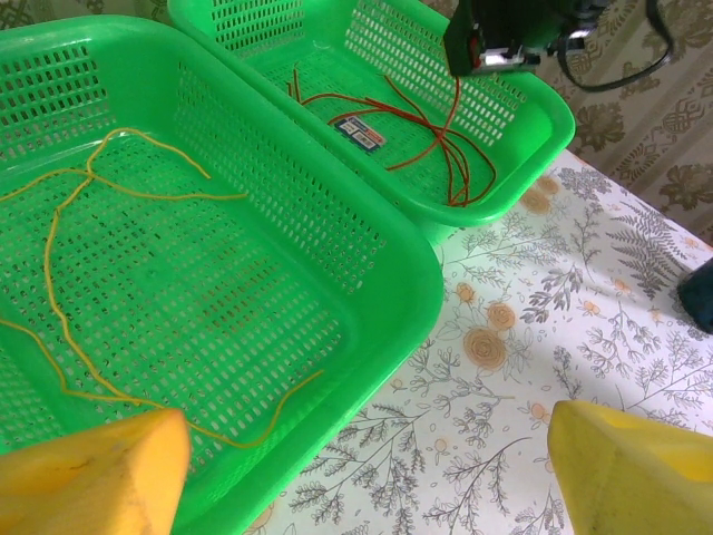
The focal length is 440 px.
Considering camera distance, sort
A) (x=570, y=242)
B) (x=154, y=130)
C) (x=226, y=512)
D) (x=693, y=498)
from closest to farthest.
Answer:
(x=693, y=498), (x=226, y=512), (x=154, y=130), (x=570, y=242)

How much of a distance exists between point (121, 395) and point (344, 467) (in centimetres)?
15.7

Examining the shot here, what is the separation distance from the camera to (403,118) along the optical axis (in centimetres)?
52.6

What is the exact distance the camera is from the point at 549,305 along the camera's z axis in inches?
16.59

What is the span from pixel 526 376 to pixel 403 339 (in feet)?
0.567

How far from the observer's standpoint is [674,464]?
0.070m

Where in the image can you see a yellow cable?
(49, 245)

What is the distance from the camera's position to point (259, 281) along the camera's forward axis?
359 millimetres

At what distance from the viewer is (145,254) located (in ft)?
1.145

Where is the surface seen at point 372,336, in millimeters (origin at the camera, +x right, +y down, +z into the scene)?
(9, 52, 333)

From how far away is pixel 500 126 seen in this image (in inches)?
19.65

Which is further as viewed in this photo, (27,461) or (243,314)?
(243,314)

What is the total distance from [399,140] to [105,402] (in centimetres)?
38.4

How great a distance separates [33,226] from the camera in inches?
13.32

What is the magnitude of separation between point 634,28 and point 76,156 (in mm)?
618

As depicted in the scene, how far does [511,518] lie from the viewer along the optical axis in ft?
1.000

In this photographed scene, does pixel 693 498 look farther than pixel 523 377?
No

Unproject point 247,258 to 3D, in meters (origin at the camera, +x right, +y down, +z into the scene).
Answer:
(-0.096, -0.009, 0.369)
